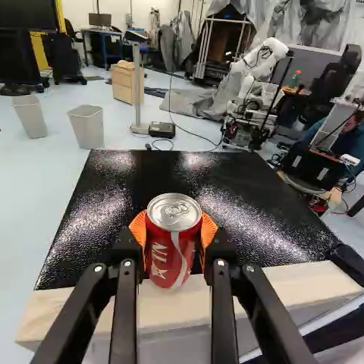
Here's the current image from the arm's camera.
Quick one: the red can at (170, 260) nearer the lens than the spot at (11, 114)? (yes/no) Yes.
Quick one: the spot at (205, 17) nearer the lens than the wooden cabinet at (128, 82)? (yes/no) No.
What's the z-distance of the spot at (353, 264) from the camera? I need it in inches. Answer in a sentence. The camera is separated from the spot at (353, 264) by 10.5 in.
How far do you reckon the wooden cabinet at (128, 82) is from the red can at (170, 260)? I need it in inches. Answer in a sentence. The 3D distance between the wooden cabinet at (128, 82) and the red can at (170, 260) comes to 140.6 in.
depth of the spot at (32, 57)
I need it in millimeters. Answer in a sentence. The spot at (32, 57) lies at roughly 3029 mm from the camera.
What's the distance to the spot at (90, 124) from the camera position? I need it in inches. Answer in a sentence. The depth of the spot at (90, 124) is 71.5 in.
